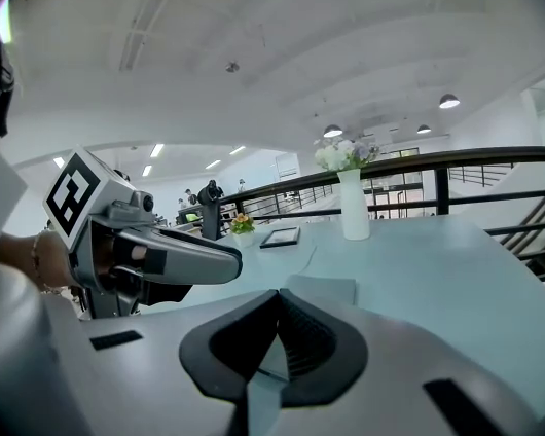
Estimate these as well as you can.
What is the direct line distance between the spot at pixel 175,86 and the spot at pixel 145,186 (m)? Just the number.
3.40
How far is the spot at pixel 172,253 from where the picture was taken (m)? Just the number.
0.11
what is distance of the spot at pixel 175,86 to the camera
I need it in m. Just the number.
1.95
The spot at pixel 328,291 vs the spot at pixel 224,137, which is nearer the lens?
spot at pixel 328,291
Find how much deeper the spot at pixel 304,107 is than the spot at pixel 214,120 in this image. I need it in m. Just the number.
1.20
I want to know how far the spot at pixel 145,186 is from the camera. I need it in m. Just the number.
4.11
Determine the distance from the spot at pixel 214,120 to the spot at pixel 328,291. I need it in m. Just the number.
3.42
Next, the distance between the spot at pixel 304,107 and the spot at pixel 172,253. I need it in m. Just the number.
5.09
